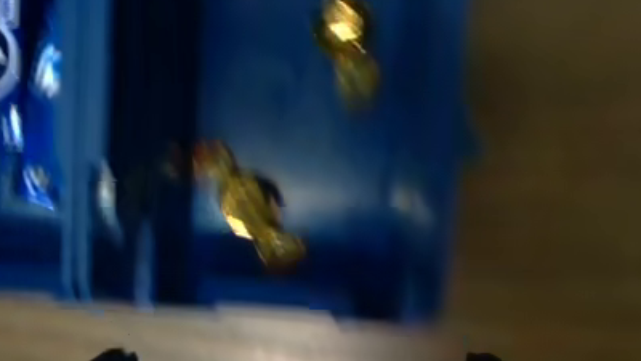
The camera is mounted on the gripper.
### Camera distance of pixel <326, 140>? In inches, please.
Roughly 8.5 inches from the viewpoint.

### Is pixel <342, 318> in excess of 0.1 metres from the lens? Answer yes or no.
Yes

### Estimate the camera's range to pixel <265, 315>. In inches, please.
I'd say 8.7 inches.

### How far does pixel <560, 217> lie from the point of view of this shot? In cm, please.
Somewhere near 21.8 centimetres.

